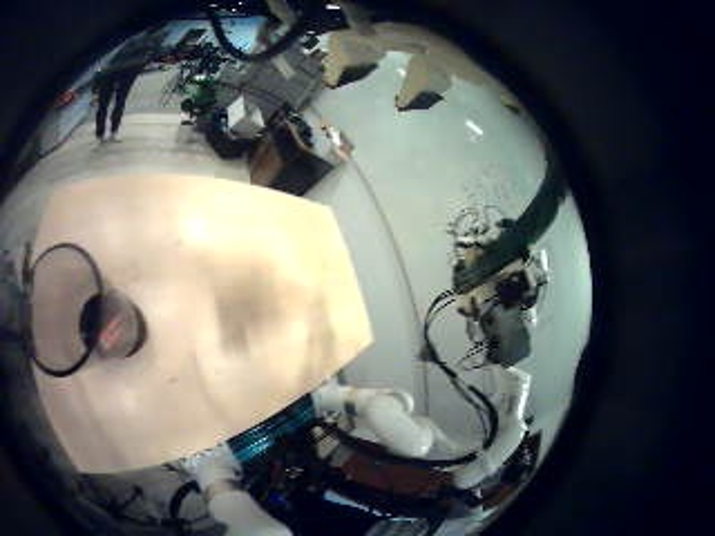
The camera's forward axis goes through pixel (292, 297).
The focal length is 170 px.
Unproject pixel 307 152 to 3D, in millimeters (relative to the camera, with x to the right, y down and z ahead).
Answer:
(122, -1145, 1060)

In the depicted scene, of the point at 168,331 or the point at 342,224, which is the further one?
the point at 342,224

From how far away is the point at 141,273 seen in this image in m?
0.291

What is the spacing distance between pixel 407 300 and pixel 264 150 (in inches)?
72.99

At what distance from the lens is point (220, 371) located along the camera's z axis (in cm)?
35.4

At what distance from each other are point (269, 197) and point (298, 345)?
557 mm

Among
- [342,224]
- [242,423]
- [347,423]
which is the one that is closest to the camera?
[242,423]

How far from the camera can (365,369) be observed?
134.6cm

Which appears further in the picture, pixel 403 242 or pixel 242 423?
pixel 403 242

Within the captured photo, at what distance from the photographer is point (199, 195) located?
1.362ft

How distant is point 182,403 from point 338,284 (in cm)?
69.1

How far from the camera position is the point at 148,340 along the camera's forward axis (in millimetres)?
275

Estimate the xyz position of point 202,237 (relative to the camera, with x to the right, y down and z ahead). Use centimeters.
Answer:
(-23.9, -15.9, 40.0)

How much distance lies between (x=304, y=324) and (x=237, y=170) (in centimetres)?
184.7

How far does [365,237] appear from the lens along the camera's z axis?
1224 millimetres

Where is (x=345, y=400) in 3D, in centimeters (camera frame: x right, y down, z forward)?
(17.4, 33.9, 47.6)

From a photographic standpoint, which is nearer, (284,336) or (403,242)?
(284,336)

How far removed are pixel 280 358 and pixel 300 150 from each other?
56.29 inches

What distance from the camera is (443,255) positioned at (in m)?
0.819

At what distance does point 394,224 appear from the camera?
3.400 ft

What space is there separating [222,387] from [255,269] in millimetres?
331

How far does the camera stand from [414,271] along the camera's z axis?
0.983 metres

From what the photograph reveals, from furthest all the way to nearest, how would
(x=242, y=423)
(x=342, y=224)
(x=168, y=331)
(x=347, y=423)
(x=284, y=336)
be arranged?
(x=347, y=423)
(x=342, y=224)
(x=284, y=336)
(x=242, y=423)
(x=168, y=331)
